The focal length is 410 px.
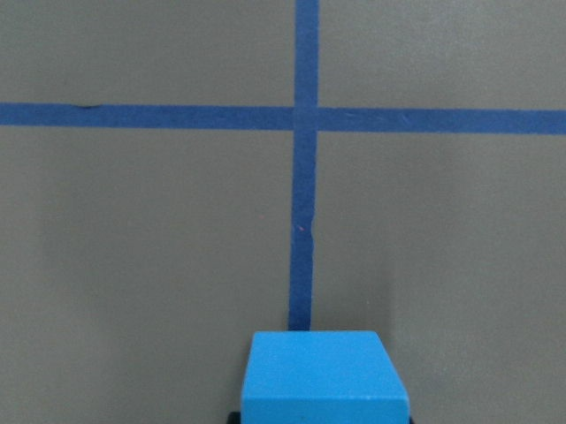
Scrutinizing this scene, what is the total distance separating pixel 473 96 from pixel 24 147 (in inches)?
7.71

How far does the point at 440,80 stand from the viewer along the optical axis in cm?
17.0

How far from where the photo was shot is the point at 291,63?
173 millimetres

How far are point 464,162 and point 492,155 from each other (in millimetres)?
11

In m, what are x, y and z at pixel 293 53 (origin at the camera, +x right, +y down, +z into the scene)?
(0.004, -0.067, 0.173)

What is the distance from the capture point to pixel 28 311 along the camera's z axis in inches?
7.30

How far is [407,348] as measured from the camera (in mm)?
176

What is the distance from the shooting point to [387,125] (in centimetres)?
17.2

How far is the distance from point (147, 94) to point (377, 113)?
0.326 ft

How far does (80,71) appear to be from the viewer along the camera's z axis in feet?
0.586

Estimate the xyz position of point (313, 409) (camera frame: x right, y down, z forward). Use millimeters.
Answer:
(9, 57, 116)

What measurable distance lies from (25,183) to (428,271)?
7.16 inches

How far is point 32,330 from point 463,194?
201mm

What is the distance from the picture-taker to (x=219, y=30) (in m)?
0.174

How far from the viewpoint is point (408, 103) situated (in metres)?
0.171

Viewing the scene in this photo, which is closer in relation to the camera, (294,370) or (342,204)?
(294,370)

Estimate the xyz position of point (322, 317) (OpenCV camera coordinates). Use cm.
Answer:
(1.7, 4.7, 17.7)

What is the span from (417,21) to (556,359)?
15.4cm

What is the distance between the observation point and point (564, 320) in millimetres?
171

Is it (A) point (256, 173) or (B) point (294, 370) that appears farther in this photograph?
(A) point (256, 173)

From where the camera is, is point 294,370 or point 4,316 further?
point 4,316
